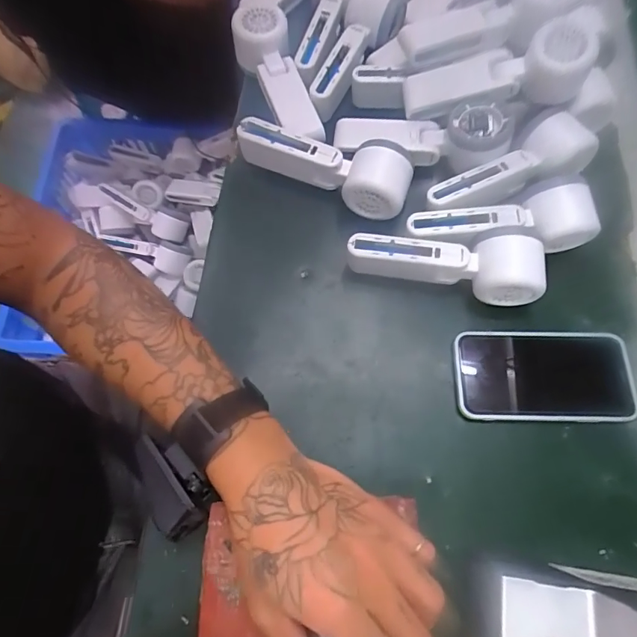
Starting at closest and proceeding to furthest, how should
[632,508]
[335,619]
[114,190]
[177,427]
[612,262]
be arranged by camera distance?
[335,619]
[177,427]
[632,508]
[612,262]
[114,190]

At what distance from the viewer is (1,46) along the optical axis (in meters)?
1.10

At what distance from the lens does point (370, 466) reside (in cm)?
36.6

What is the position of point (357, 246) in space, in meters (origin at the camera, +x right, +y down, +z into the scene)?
(0.033, -0.062, 0.377)

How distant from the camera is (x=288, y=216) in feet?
1.38

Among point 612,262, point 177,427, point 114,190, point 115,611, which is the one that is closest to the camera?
point 177,427

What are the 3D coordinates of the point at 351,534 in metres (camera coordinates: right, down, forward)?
(0.019, 0.124, 0.267)

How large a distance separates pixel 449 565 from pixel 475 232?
26.1 centimetres

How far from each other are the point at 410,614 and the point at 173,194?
0.69 meters

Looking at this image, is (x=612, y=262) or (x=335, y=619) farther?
(x=612, y=262)

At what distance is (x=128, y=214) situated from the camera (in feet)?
2.53

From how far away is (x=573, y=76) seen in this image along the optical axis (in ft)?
1.26

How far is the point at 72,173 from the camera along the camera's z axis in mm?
814

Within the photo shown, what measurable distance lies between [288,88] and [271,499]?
1.188ft

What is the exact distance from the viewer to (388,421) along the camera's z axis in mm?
373

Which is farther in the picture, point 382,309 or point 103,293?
point 382,309

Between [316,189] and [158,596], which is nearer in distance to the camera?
[158,596]

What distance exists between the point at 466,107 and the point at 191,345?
314 mm

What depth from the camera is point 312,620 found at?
9.73 inches

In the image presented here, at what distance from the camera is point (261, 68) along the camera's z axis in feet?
1.39

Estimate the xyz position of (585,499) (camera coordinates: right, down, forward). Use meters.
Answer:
(0.208, 0.141, 0.354)

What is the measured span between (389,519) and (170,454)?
14.9 centimetres

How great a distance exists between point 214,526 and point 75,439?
0.25 metres
